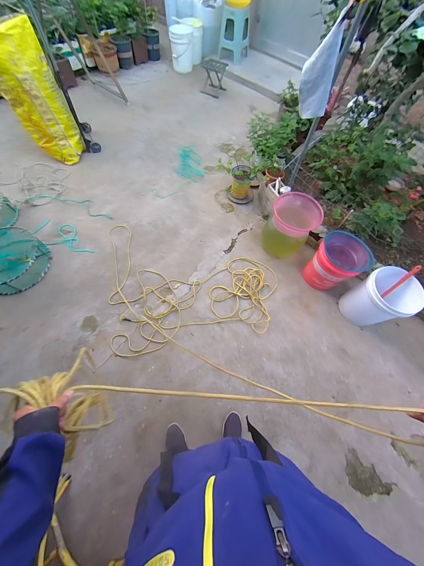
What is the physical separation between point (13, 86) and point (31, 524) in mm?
2770

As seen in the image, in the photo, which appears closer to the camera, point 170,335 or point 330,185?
point 170,335

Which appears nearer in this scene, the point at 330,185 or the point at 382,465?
the point at 382,465

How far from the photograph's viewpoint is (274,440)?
1.214 metres

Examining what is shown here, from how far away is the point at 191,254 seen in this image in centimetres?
172.1

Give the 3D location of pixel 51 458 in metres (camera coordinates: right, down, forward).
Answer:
(-0.258, 0.281, 0.337)

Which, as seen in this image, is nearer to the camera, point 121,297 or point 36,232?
point 121,297

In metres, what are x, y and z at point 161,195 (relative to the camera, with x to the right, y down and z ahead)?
(-0.488, -0.843, 2.018)

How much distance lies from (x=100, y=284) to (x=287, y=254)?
4.735 feet

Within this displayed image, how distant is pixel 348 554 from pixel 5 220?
7.803 feet

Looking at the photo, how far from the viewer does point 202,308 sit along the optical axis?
59.53 inches

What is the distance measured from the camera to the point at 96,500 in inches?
42.28

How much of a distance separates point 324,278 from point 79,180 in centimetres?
228.0

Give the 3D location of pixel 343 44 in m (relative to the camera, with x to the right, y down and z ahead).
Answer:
(0.670, -1.213, 1.070)

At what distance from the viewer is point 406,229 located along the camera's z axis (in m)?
1.912

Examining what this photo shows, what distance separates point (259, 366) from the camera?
1.362m

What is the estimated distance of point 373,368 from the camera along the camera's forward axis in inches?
56.23

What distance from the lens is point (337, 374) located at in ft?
4.492

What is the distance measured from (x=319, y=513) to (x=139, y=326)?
53.20 inches

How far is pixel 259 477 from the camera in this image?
210 mm

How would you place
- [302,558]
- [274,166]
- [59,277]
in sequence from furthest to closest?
[274,166] → [59,277] → [302,558]

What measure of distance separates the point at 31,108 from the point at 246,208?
2073mm

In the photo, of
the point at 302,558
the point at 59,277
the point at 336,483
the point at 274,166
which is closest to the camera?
the point at 302,558
